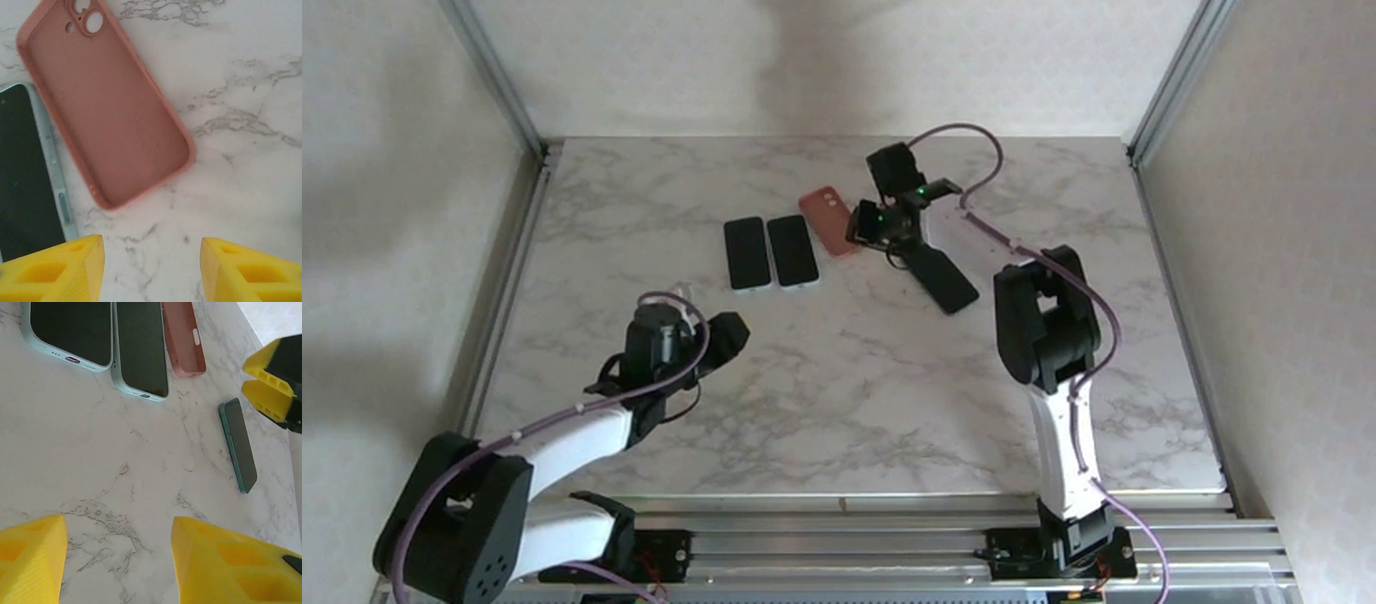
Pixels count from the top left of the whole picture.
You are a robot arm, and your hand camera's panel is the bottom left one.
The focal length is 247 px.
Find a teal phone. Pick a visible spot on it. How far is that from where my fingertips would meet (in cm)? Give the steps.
Where the fingertips would meet: at (120, 528), depth ≈ 9.5 cm
Teal phone: at (240, 443), depth ≈ 38.1 cm
Ahead = object depth - fingertip depth = 38.1 - 9.5 = 28.6 cm
Right of the fingertips ≈ 19.0 cm
Down from the fingertips ≈ -4.2 cm
Distance = √(ahead² + right² + down²) = √(28.6² + 19.0² + (-4.2)²) = 34.6 cm
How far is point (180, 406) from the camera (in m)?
0.290
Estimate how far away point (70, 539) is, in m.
0.164
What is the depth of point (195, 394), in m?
0.323
